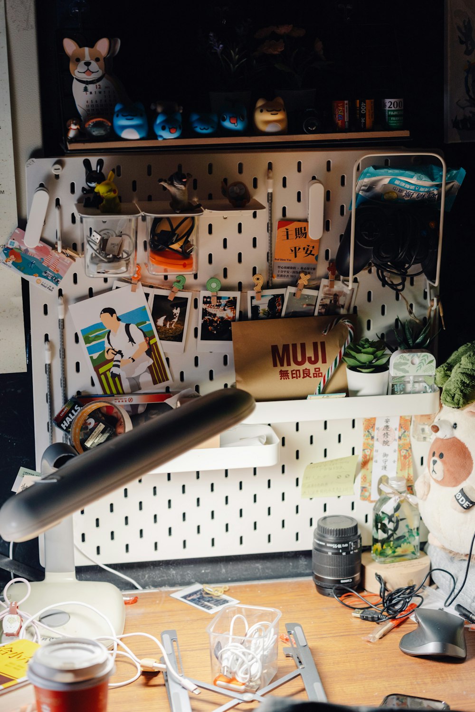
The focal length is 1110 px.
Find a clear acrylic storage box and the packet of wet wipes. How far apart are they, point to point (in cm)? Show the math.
Clear acrylic storage box: pixel (243, 646), depth: about 137.5 cm
Packet of wet wipes: pixel (408, 185), depth: about 144.8 cm
Difference across the image: about 62.3 cm
Depth difference = 144.8 - 137.5 = 7.3 cm
Distance = sqrt(difference across the image^2 + depth difference^2) = sqrt(62.3^2 + 7.3^2) = 62.7 cm
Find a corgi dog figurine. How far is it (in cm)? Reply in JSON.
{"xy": [94, 78], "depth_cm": 139.5}
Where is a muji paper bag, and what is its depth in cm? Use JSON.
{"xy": [288, 357], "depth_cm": 151.8}
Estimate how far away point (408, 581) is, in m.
1.53
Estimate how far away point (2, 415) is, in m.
1.52
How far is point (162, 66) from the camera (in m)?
1.45
